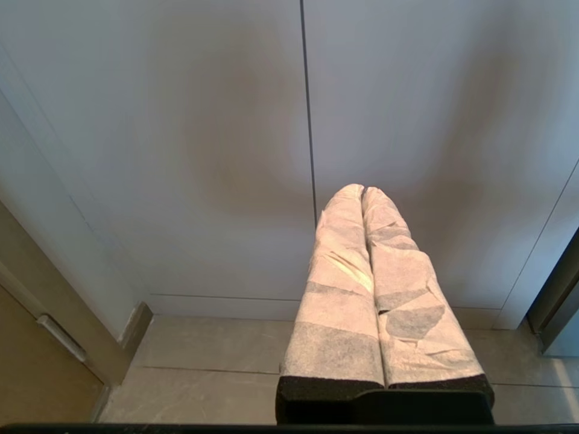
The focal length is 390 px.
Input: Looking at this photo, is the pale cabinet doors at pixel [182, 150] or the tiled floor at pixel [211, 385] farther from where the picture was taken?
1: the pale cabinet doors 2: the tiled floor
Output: 2
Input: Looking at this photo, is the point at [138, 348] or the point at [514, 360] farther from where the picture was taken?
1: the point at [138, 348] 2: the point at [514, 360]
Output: 1
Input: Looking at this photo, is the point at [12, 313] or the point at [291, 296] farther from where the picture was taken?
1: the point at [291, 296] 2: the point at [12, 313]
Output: 1
